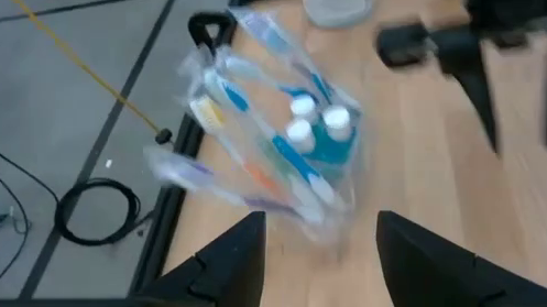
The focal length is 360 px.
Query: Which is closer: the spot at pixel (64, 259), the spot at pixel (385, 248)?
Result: The spot at pixel (385, 248).
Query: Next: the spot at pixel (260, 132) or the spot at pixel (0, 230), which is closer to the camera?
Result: The spot at pixel (260, 132).
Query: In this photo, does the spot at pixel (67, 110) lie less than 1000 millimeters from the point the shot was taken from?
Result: No.
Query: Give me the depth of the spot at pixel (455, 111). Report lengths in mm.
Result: 393 millimeters.
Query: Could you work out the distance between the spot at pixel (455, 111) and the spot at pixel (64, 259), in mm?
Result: 1617 millimeters.
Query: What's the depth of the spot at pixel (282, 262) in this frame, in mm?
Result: 349 millimeters.
